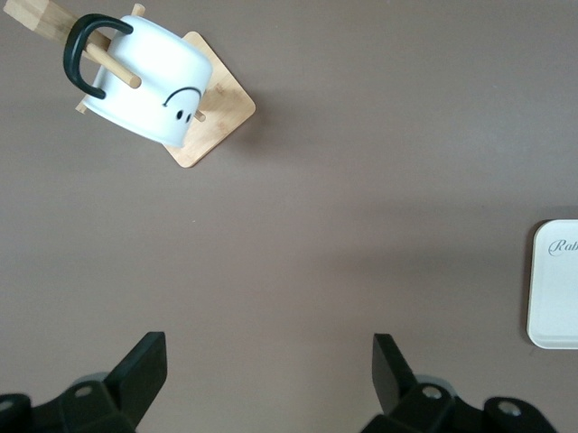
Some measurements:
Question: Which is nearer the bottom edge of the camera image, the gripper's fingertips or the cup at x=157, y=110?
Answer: the gripper's fingertips

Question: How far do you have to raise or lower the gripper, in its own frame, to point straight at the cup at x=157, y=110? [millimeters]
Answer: up 143

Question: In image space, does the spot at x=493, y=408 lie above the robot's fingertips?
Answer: no

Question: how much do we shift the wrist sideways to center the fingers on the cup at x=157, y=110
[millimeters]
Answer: left 103

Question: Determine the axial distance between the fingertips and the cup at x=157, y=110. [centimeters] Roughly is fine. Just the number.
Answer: 14

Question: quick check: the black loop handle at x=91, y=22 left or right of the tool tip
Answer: left

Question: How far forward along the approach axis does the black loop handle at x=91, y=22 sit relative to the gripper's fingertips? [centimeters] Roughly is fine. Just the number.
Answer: 11

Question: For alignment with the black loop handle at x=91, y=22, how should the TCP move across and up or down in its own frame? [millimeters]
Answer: left 139, up 201

